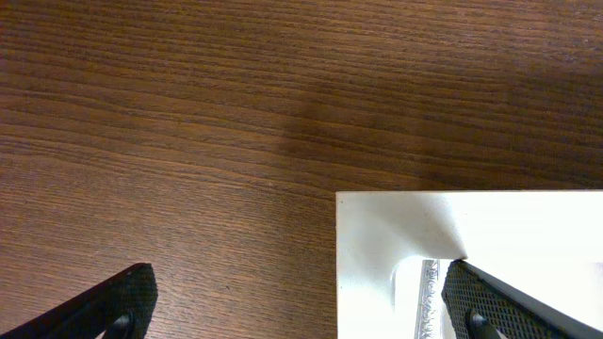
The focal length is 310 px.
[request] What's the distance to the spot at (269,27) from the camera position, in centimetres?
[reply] The estimated depth of the spot at (269,27) from the camera is 13.5 centimetres.
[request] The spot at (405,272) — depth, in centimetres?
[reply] The spot at (405,272) has a depth from the camera of 9.2 centimetres.
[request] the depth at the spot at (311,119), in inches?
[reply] The spot at (311,119) is at a depth of 5.4 inches.
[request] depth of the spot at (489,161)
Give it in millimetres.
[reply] The spot at (489,161) is at a depth of 133 millimetres.
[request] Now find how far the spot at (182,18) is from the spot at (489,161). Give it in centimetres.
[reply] distance from the spot at (489,161) to the spot at (182,18) is roughly 15.1 centimetres
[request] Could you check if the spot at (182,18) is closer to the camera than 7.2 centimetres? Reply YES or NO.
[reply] NO
